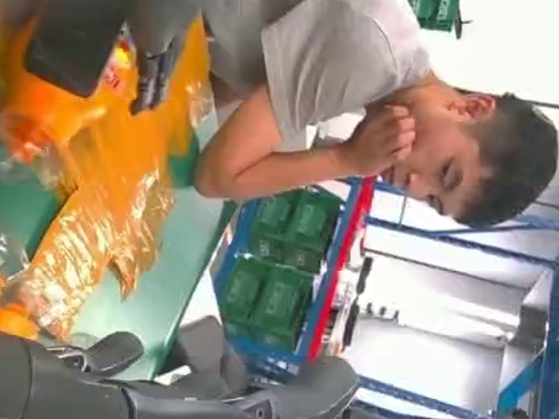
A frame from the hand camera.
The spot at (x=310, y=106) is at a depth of 81.9 cm.
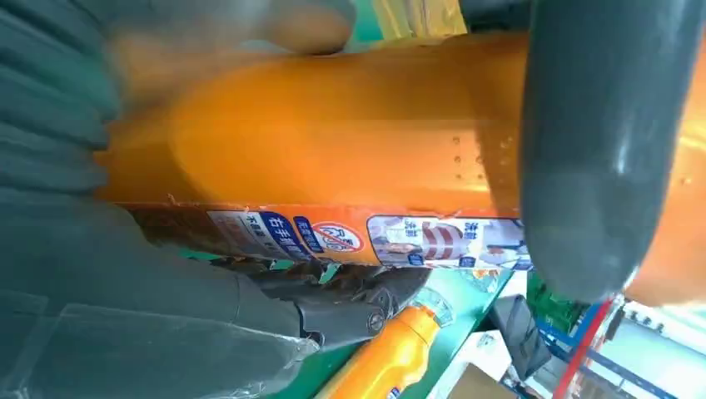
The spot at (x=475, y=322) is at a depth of 71.1 cm.
